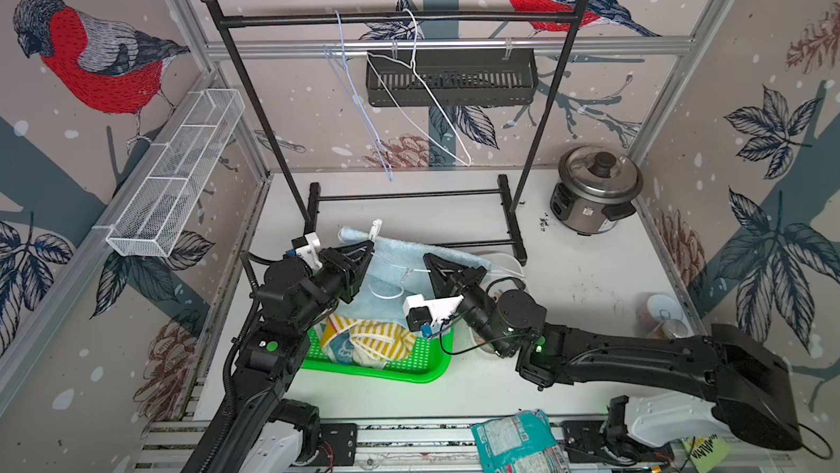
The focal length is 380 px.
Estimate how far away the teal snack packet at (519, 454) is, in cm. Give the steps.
Endpoints: (482, 467), (556, 440)
Actual span: about 14.8 cm
Span in the image = sqrt((556 - 482)^2 + (467 - 440)^2) = 79 px
Depth = focal length * actual span / span in the image = 380 * 14.8 / 79 = 71.2 cm
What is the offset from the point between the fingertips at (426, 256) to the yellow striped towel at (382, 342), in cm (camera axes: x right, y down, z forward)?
-9.5, 20.2, 13.4
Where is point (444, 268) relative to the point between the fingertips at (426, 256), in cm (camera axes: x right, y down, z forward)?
3.2, 2.1, -0.6
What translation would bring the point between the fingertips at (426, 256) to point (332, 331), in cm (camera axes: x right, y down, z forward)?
-19.9, 17.7, 12.7
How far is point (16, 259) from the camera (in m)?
0.536
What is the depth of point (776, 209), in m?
0.712
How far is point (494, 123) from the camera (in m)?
1.165
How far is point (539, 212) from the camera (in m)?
1.121
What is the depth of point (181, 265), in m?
0.895
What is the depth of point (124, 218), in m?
0.668
